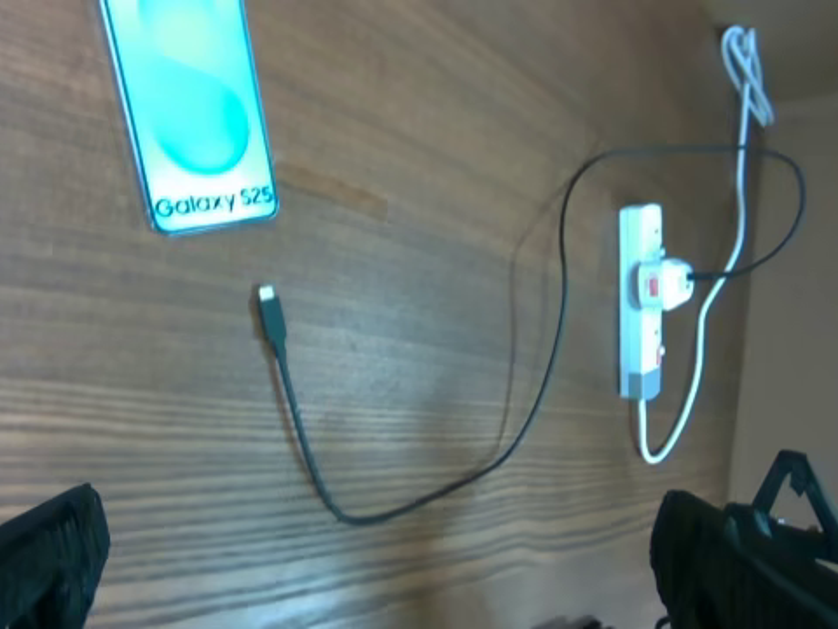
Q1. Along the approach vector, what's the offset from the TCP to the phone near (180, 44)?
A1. 0.230 m.

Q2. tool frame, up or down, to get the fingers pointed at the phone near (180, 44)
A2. Up.

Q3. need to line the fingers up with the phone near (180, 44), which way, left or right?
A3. Left.

